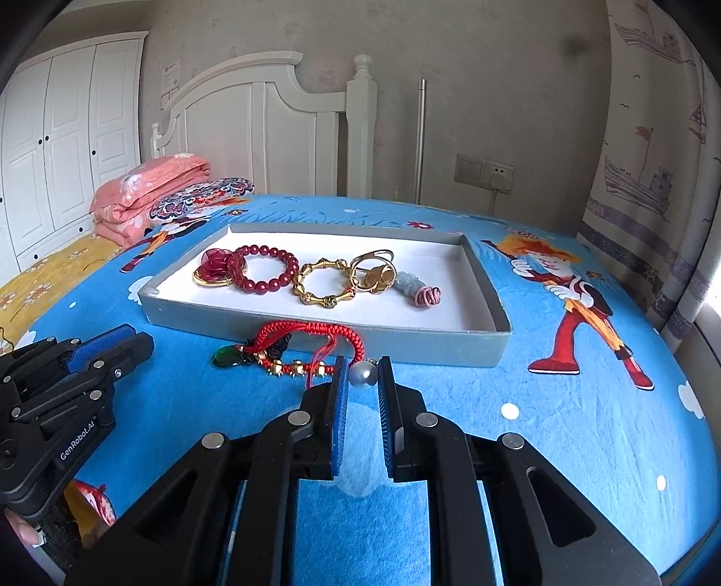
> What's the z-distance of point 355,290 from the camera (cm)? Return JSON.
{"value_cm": 24.8}
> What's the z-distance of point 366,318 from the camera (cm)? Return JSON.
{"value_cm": 21.7}
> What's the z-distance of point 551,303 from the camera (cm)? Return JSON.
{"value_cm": 24.7}
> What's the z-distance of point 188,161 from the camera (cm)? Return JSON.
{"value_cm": 97.4}
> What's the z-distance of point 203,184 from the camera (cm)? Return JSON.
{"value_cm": 83.2}
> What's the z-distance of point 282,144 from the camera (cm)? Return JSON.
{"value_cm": 89.3}
